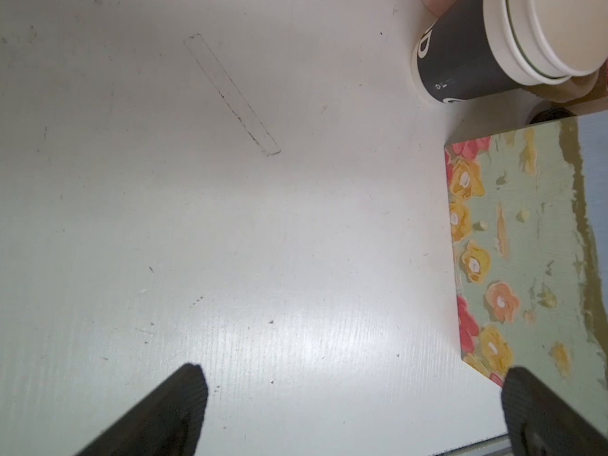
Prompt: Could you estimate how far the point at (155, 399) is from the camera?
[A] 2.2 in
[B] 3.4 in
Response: B

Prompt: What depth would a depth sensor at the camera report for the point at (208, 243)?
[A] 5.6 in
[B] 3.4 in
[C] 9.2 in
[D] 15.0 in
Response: C

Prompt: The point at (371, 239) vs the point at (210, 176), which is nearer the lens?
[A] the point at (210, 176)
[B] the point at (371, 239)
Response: A

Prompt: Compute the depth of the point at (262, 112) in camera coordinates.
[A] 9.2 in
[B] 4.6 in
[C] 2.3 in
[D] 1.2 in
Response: A

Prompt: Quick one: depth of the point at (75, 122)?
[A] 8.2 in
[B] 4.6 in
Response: A

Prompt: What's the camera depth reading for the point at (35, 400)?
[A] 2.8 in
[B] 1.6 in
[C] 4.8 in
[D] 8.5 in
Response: D

